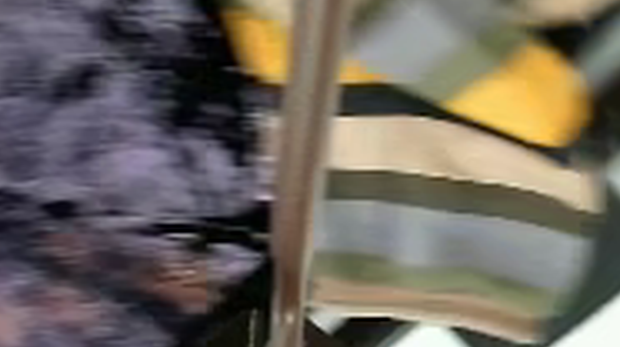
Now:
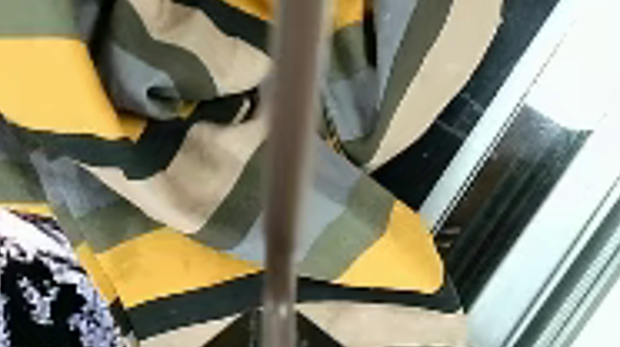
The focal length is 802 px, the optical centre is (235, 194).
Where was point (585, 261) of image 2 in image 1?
out of view
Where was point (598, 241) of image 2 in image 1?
out of view
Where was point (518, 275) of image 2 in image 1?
out of view
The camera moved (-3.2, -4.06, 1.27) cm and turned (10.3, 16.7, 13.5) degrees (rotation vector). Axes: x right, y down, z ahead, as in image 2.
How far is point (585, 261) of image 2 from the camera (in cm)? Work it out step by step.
Match in image 1: out of view, so can't triangulate
Estimated depth ≈ 32.1 cm
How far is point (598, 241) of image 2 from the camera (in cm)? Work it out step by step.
Match in image 1: out of view, so can't triangulate
Estimated depth ≈ 31.9 cm
